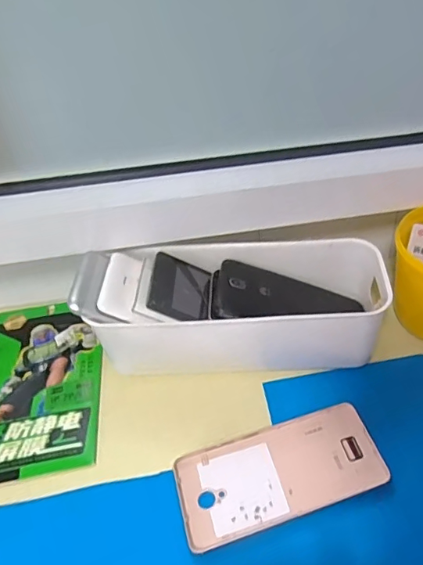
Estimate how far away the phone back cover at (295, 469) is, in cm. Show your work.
Endpoints: (181, 515), (375, 443)
Physical size ≈ 15.3 cm
Apparent size = √((375 - 181)² + (515 - 443)²) = 207 px
Focal length ≈ 480 px
Distance from the camera = focal length · physical size / apparent size = 480 · 15.3 / 207 = 35.5 cm
